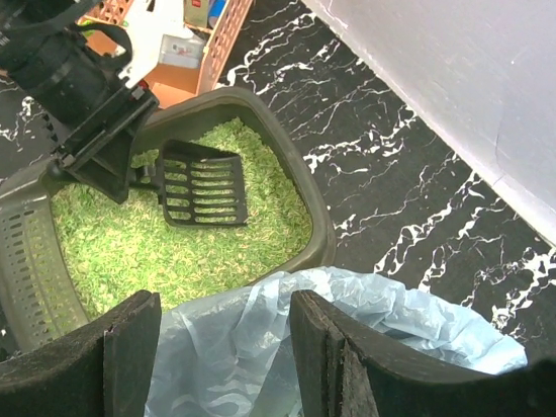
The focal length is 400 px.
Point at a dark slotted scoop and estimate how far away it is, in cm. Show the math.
Location: (199, 179)
Endpoints: (201, 145), (201, 225)
Apparent size = 225 - 145 = 80 px
Actual size ≈ 9.3 cm
Distance from the camera = focal length · actual size / apparent size = 400 · 9.3 / 80 = 46.5 cm
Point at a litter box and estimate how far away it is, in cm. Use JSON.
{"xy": [35, 290], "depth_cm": 40.5}
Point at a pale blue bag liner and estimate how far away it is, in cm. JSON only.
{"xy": [224, 366], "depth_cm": 22.7}
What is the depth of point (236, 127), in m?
0.508
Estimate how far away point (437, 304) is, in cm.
20.3
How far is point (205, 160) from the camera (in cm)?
47.7
